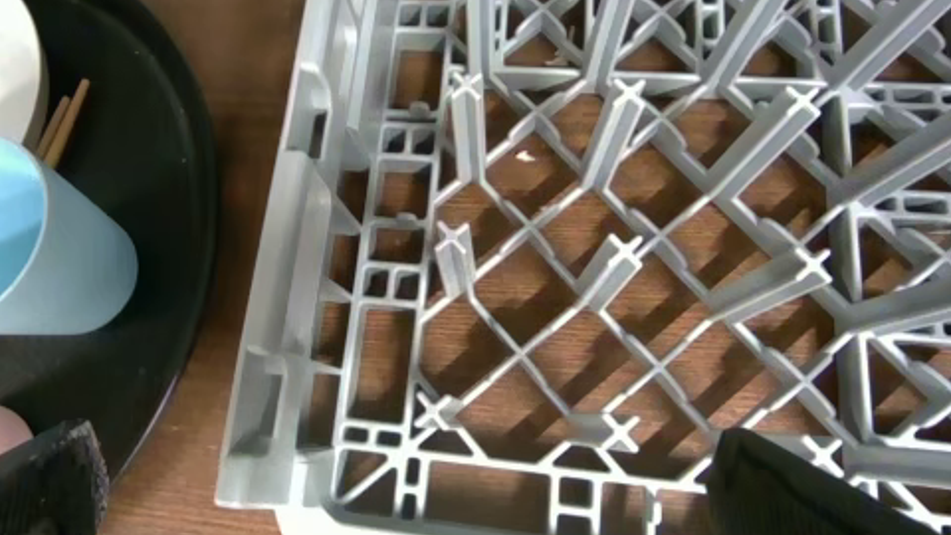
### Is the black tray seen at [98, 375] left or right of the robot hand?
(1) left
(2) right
(1) left

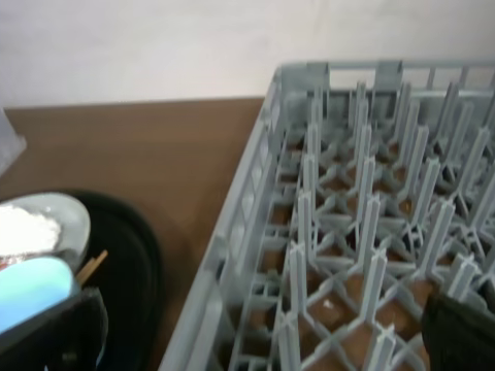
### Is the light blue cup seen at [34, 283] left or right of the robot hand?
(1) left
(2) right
(1) left

